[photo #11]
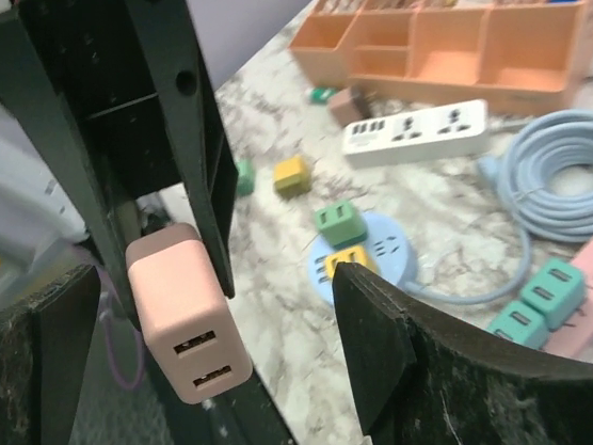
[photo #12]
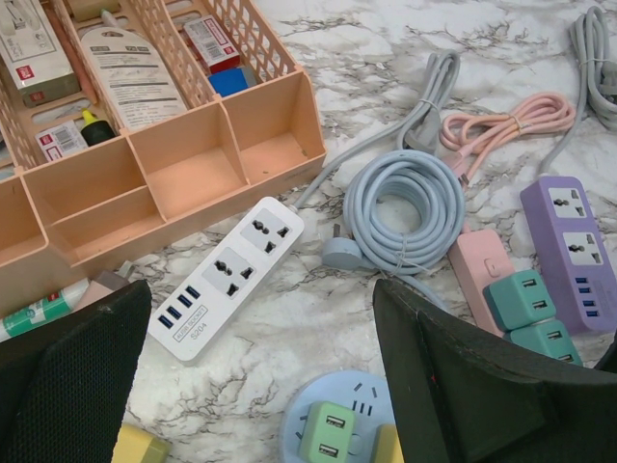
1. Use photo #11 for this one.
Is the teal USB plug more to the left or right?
right
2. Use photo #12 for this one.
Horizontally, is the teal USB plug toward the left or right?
right
